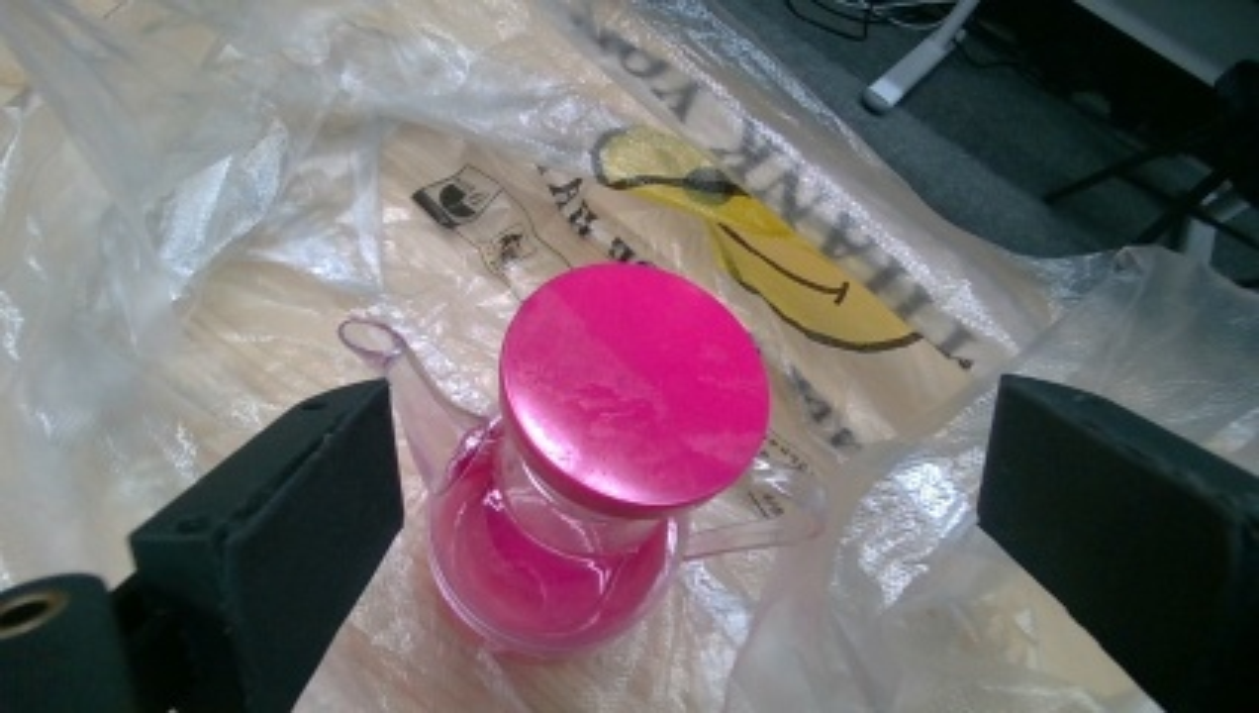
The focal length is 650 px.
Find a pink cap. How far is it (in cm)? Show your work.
Pixel: (630, 372)
Endpoints: (503, 390), (767, 390)
Size in pixels = 767 - 503 = 264 px
Physical size ≈ 4.1 cm
Depth = focal length · physical size / size in pixels = 650 · 4.1 / 264 = 10.1 cm
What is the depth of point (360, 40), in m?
0.235
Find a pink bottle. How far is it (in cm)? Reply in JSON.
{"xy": [571, 479], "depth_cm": 8.9}
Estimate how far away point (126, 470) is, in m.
0.168
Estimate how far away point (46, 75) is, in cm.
13.2
